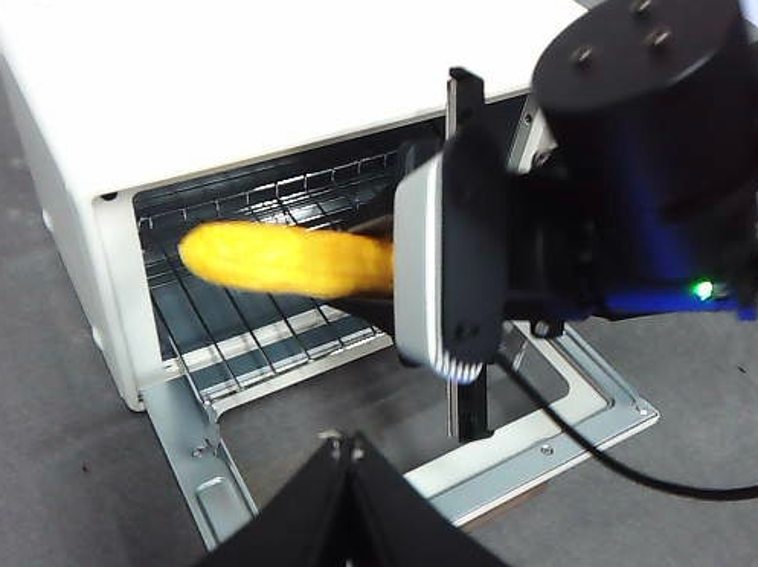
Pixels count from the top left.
**How far to the side of the end effector does the glossy yellow corn lie?**
left by 3.3 cm

**what is distance of the glossy yellow corn to the camera**
24.3 cm

**Quick one: in the hand's frame, is the glossy yellow corn up or down from the tool line, and how far?**
up by 0.5 cm

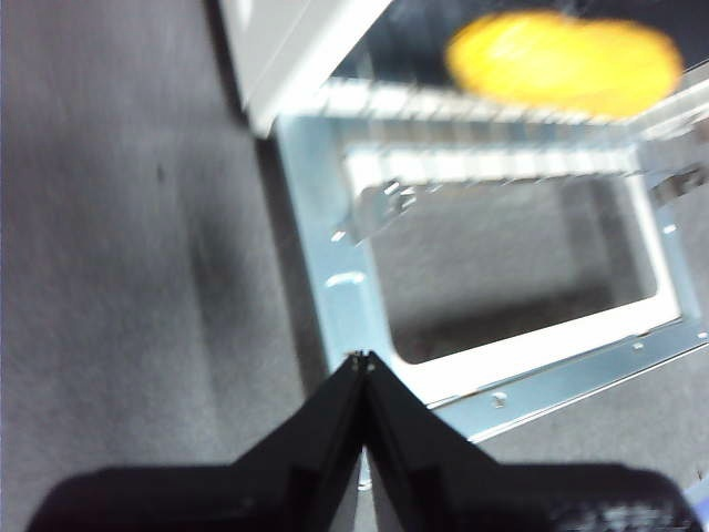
**How far to the side of the end effector does the glossy yellow corn lie?**
right by 11.4 cm

**what is distance of the glossy yellow corn to the camera**
23.9 cm

**Quick one: in the hand's frame, is the glossy yellow corn up or down from the tool line, and how far?**
up by 7.6 cm

